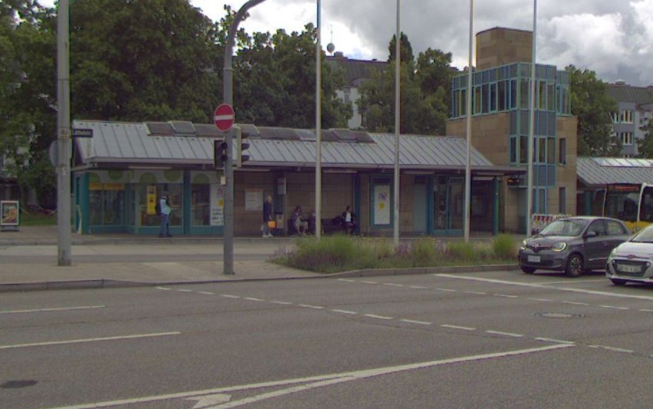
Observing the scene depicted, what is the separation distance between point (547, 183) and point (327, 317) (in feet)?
109

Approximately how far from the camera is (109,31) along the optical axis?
4716 centimetres

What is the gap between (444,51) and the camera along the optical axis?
214ft

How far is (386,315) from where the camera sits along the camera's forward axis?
33.8ft

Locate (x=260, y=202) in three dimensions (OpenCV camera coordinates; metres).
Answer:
(-2.65, -0.08, 30.64)

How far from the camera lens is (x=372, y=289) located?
1342cm

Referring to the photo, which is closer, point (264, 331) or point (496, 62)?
point (264, 331)

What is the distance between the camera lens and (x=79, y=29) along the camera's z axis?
51948 millimetres

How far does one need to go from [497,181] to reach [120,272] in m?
28.8

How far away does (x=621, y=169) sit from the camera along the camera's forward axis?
155 ft

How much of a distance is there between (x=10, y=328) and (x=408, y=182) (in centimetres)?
2837

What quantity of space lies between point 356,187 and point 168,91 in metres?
22.2

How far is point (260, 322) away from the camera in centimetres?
907

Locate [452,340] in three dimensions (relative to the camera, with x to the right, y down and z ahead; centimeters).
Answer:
(140, 145, 838)

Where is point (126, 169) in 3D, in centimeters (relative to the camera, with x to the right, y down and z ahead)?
(-831, -136, 3120)

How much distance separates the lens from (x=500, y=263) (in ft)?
69.7

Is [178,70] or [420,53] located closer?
[178,70]

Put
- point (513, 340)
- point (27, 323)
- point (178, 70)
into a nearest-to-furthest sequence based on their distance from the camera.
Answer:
point (513, 340), point (27, 323), point (178, 70)

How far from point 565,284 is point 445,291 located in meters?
3.61

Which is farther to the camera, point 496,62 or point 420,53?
point 420,53

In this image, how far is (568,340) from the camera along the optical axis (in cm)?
836

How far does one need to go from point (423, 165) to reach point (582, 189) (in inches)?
600

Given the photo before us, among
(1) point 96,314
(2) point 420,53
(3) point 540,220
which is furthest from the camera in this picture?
(2) point 420,53
